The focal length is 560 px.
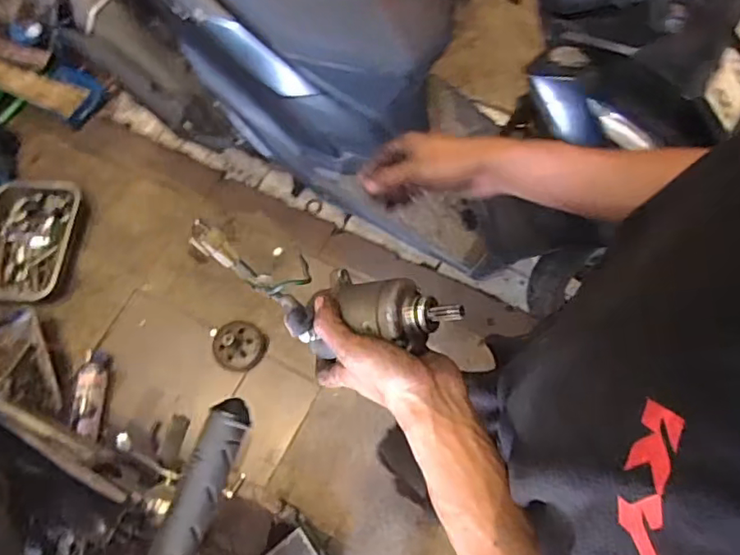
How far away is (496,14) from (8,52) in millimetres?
1741

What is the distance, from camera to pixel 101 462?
119.4 cm

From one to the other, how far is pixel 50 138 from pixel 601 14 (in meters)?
1.946

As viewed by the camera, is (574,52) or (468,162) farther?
(574,52)

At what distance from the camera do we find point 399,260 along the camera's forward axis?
66.18 inches

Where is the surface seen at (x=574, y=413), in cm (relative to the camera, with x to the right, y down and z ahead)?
(9.5, 6.3, 25.2)

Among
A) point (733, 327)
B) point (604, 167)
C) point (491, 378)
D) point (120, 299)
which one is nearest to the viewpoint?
point (733, 327)

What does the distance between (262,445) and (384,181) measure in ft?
3.812

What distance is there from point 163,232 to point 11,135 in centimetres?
72.5

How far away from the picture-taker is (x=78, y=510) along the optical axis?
96.2 cm

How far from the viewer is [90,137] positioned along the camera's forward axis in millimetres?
2045

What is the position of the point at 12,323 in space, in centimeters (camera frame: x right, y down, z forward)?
(-100.2, 13.1, 163.7)

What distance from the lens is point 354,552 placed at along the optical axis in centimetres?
137.0

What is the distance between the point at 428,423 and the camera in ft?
1.286

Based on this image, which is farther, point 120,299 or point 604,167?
point 120,299

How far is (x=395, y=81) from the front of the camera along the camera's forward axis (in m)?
1.083

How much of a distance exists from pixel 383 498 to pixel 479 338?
0.492 meters

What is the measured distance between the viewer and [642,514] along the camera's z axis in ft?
0.607

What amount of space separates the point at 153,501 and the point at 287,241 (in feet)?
2.773

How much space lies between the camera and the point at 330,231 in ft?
5.693

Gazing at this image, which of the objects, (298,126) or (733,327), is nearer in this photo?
(733,327)

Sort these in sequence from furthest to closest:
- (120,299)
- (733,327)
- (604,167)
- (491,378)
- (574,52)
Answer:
(120,299), (574,52), (491,378), (604,167), (733,327)

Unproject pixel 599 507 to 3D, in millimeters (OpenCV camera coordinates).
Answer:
(88, 88, 207)
